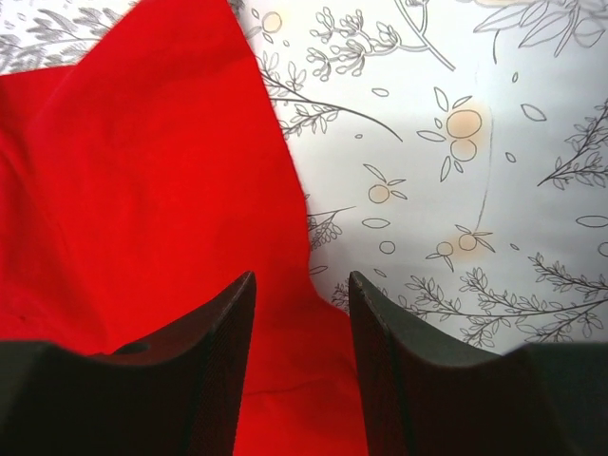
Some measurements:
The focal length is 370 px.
Question: How far ahead of the fingertips is the red cloth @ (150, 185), measured along the gripper's pointing direction?
Answer: Approximately 5.6 centimetres

Question: Estimate the left/right move needed to align the gripper with the red cloth.
Answer: Left by 7.6 centimetres

